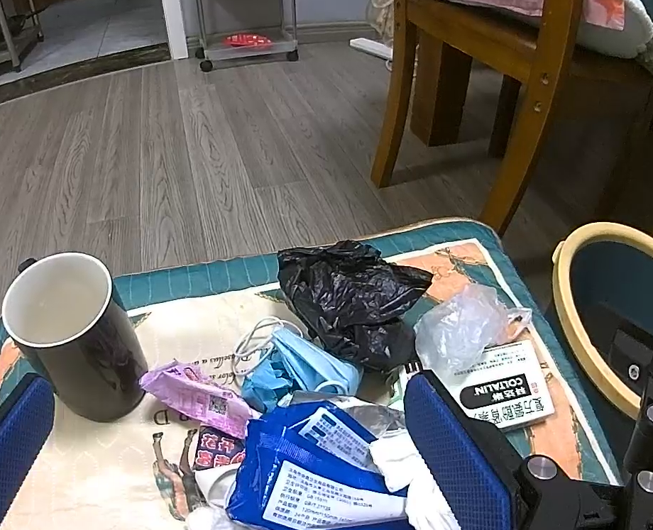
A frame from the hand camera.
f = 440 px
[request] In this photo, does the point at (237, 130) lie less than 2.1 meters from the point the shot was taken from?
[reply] yes
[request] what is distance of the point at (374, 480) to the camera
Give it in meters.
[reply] The point at (374, 480) sits about 0.231 meters away.
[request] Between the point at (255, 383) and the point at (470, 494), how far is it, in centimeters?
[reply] About 21.3 centimeters.
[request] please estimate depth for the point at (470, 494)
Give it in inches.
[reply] I'd estimate 3.1 inches.
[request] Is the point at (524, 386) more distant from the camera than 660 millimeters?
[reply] no
